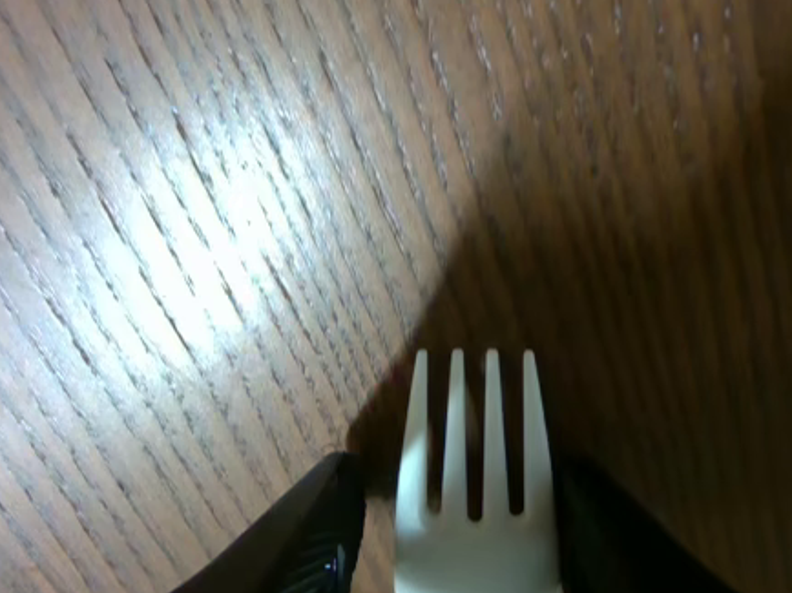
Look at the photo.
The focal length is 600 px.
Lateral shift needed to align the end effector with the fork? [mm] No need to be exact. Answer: 3 right
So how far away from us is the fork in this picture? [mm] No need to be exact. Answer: 80
